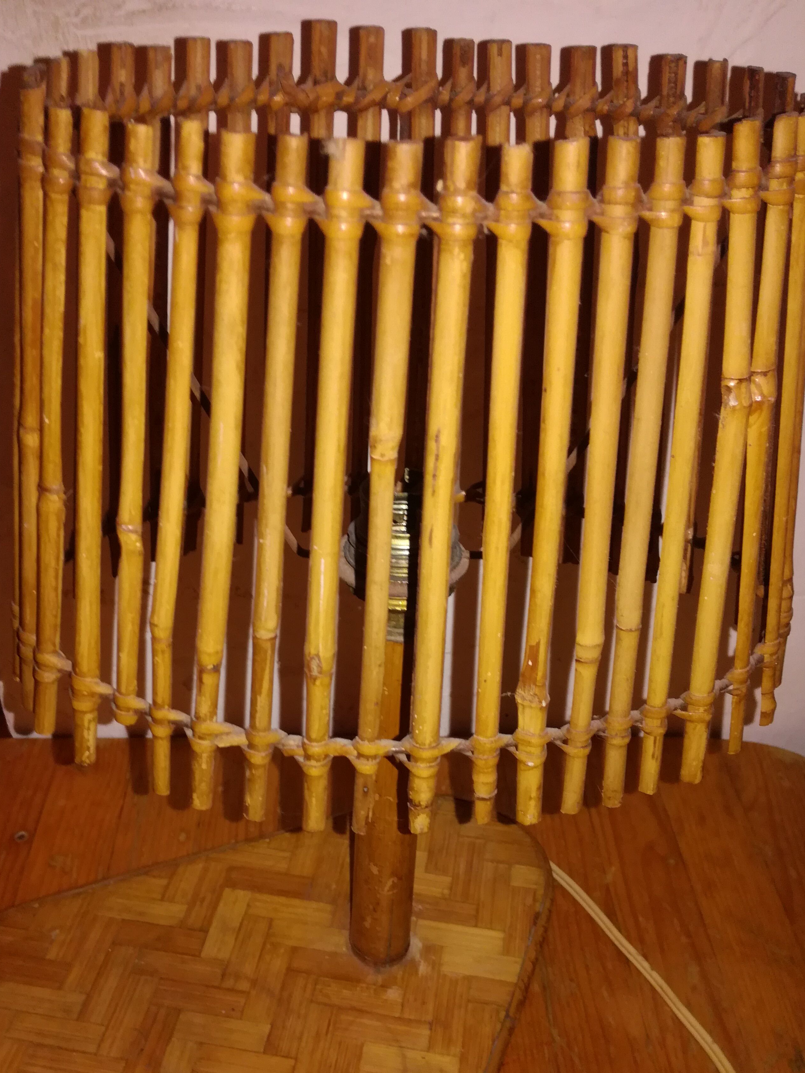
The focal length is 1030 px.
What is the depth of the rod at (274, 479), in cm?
29.2
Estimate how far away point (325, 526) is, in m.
0.287
